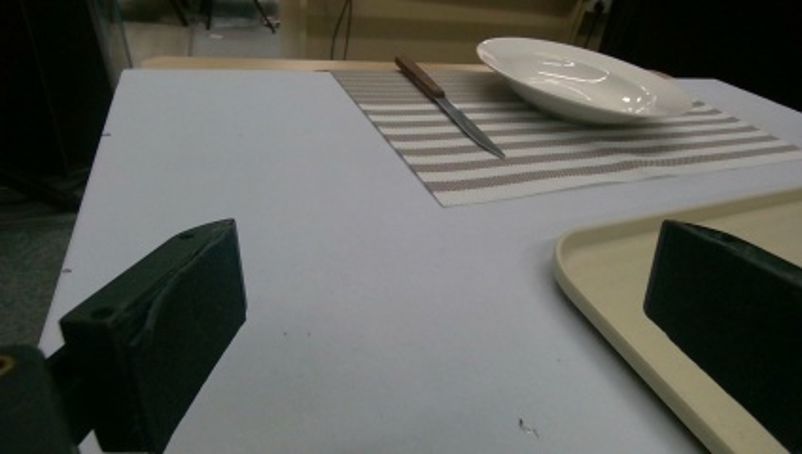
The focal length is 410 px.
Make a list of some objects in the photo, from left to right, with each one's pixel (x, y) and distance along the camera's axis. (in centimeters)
- knife with wooden handle: [403, 63], 43.2 cm
- striped placemat: [543, 154], 32.7 cm
- white plate: [562, 80], 46.9 cm
- beige tray: [604, 269], 21.7 cm

